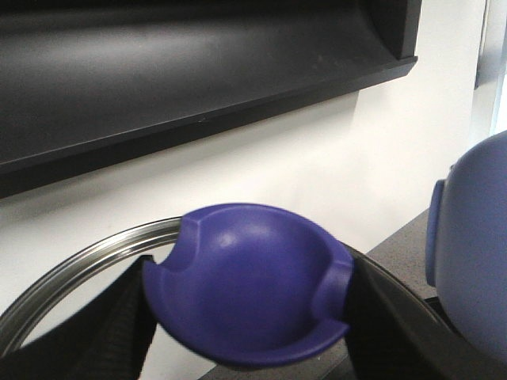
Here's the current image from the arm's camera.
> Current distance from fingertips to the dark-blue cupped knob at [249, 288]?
Something like 0.007m.
